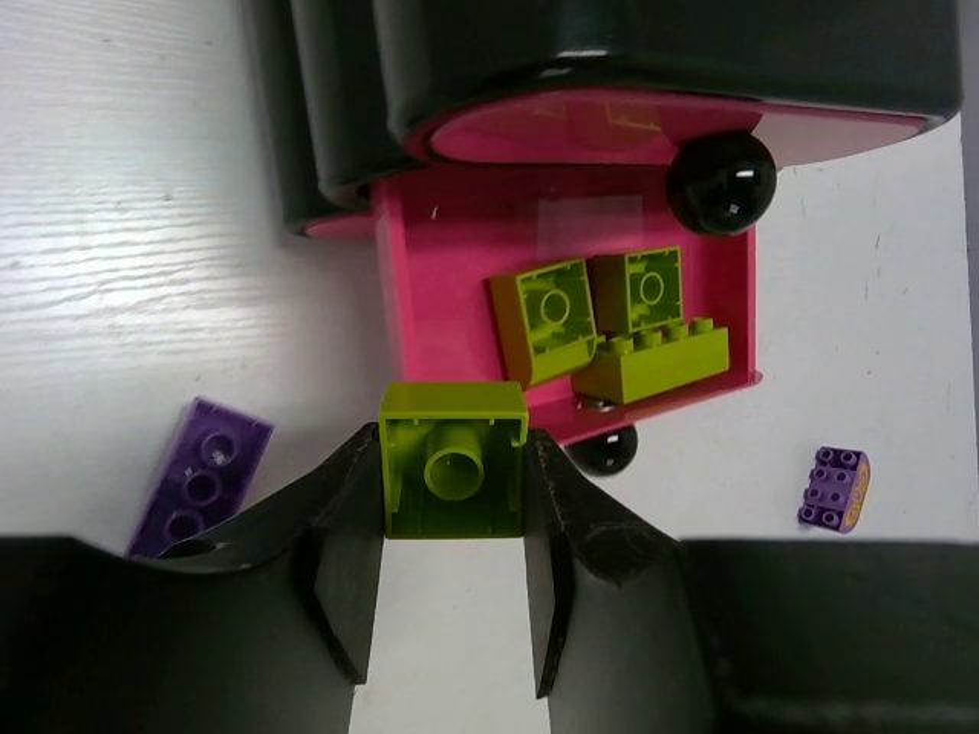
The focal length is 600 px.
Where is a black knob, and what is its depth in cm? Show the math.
Pixel: (719, 179)
Edges: (666, 189), (775, 178)
Size in pixels = sqrt((775 - 666)^2 + (189 - 178)^2) = 110 px
True size ≈ 3.0 cm
Depth = focal length * true size / size in pixels = 600 * 3.0 / 110 = 16.4 cm
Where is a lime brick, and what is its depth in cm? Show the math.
Pixel: (455, 482)
Edges: (454, 384), (454, 537)
Size in pixels = 537 - 384 = 153 px
True size ≈ 3.5 cm
Depth = focal length * true size / size in pixels = 600 * 3.5 / 153 = 13.7 cm
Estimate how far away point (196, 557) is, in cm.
6.9
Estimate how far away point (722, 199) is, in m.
0.170
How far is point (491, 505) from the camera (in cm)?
13.6
